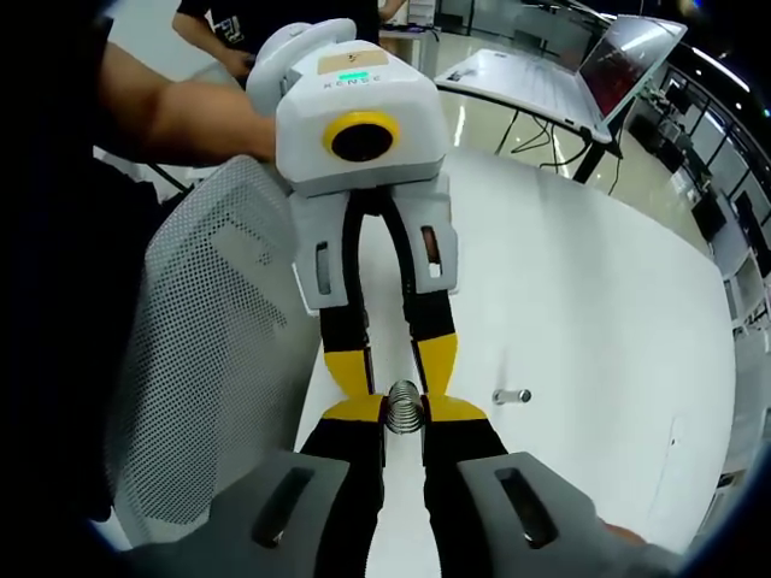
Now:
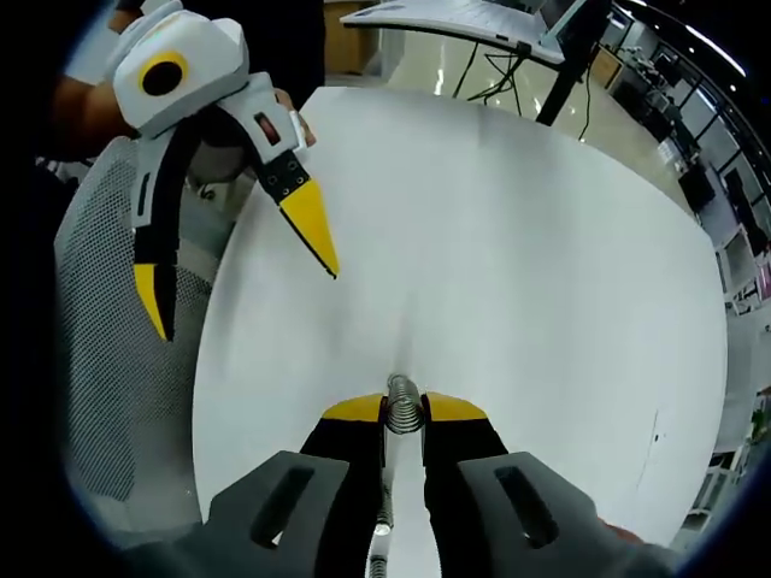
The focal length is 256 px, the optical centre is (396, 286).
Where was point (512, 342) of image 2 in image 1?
[572, 363]
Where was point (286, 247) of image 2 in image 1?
hidden
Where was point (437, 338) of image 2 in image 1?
[526, 361]
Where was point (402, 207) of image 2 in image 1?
[495, 261]
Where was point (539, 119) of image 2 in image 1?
[575, 178]
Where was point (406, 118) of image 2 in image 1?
[484, 181]
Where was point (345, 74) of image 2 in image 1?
hidden
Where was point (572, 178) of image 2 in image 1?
[607, 234]
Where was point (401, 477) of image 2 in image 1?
hidden
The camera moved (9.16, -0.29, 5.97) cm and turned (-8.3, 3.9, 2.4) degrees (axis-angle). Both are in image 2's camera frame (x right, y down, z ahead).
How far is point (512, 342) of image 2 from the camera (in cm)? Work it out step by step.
Same point in image 1: (572, 363)
Lens distortion: too large to triangulate
Estimated depth: about 20.0 cm
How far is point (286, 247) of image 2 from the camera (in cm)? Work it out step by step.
Same point in image 1: hidden, so can't triangulate
Estimated depth: about 21.7 cm
